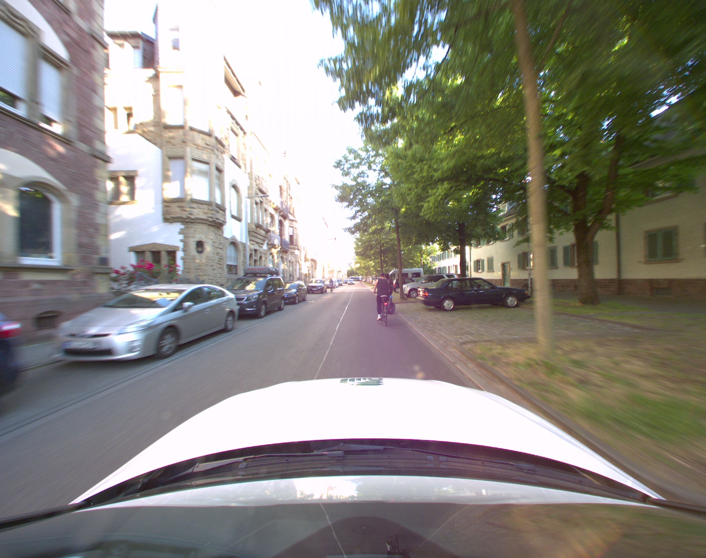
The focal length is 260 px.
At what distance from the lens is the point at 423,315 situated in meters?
10.6

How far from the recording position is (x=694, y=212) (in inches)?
423

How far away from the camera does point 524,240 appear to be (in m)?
11.7

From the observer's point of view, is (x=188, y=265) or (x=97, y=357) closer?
(x=97, y=357)

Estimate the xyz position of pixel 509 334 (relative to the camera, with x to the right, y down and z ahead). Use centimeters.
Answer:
(381, 141, 663)

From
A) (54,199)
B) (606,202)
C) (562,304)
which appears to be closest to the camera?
(54,199)

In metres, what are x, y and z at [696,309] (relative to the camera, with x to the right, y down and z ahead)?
(10.80, 1.01, 8.43)

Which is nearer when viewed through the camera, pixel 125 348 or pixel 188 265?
pixel 125 348

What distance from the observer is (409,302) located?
16.1m

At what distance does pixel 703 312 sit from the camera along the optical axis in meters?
7.90

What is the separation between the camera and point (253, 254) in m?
19.9

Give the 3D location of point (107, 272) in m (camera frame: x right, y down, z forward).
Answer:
(-7.73, -0.15, 8.15)

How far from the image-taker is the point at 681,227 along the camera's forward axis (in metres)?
11.2

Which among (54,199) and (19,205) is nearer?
(19,205)

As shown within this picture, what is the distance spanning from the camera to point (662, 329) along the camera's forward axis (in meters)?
6.06

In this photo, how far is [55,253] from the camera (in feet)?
23.5

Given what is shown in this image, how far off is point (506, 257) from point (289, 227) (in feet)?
74.1

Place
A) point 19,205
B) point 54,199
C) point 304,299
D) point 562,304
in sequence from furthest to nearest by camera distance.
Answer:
point 304,299 → point 562,304 → point 54,199 → point 19,205

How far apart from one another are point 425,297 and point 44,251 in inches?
496

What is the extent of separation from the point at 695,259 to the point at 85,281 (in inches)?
859

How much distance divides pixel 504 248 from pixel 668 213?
1323 cm

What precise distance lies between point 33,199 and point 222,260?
8.63 metres

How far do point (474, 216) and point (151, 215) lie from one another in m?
17.1
